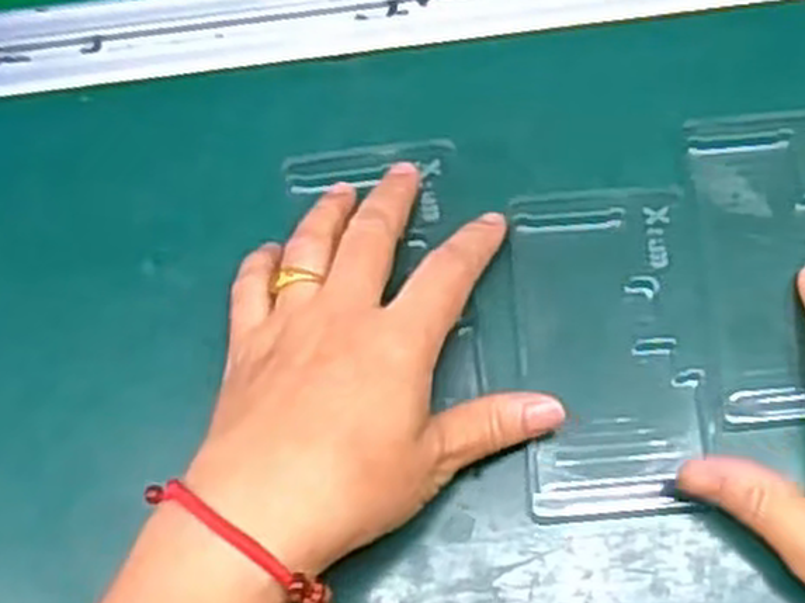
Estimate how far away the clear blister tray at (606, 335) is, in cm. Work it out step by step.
Opposite edges: (598, 190), (623, 516)
Real size: about 12.5 cm
Size in pixels = sqrt((623 - 598)^2 + (516 - 190)^2) = 327 px
Focal length: about 1120 px
Distance = focal length * real size / size in pixels = 1120 * 12.5 / 327 = 42.8 cm
